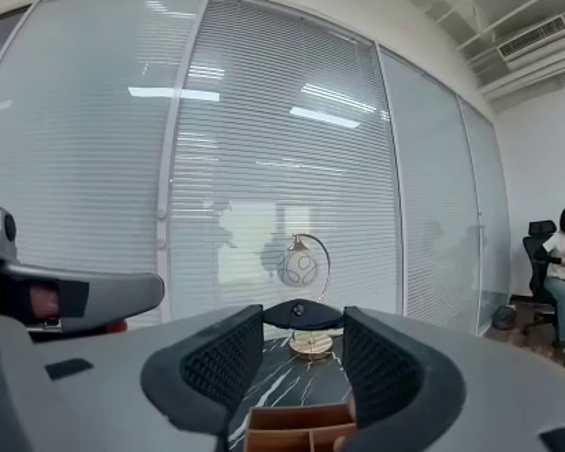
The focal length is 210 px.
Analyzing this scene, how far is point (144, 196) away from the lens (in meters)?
0.646

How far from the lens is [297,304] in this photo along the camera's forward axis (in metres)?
0.111

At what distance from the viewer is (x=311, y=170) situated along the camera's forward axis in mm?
837

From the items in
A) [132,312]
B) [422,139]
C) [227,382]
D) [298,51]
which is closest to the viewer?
[227,382]

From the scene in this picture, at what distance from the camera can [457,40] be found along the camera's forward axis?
4.565ft

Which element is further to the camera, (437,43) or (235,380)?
(437,43)

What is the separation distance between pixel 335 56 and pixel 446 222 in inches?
49.24

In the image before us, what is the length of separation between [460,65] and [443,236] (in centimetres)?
211.9

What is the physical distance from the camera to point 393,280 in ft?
3.137

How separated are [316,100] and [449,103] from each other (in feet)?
4.629

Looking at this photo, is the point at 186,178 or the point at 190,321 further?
the point at 186,178

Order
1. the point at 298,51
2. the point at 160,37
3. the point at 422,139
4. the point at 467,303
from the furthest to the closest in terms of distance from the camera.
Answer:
1. the point at 467,303
2. the point at 422,139
3. the point at 298,51
4. the point at 160,37

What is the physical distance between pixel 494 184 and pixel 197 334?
2621mm

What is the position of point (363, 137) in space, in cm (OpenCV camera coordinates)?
(40.2, -44.4, 92.9)

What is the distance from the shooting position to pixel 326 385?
466mm

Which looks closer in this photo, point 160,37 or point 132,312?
point 132,312

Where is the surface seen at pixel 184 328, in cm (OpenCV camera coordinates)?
(-4.2, 4.4, 8.2)

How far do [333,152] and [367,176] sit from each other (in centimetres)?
21.1

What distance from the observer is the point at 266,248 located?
30.49 inches

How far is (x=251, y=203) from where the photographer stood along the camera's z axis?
76.2 cm

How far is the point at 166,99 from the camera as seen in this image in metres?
0.659

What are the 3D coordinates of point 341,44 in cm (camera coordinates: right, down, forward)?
(32.6, -107.7, 92.7)

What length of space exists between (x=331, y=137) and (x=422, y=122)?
79.2 cm
